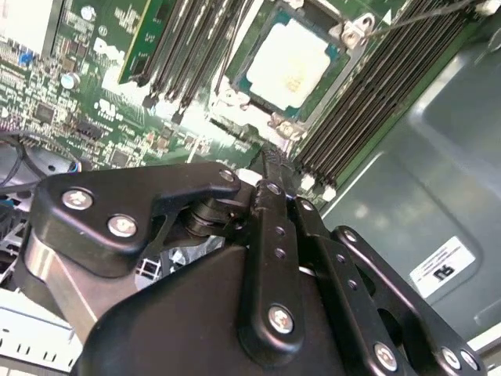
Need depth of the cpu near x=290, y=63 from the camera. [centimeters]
19.5 centimeters
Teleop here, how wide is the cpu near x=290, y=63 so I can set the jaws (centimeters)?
4.3 centimeters
